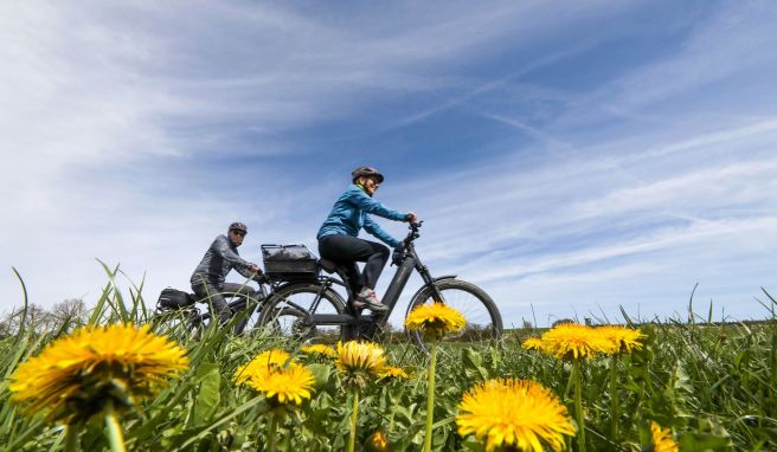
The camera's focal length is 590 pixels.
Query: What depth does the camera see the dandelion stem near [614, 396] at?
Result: Around 40.0 centimetres.
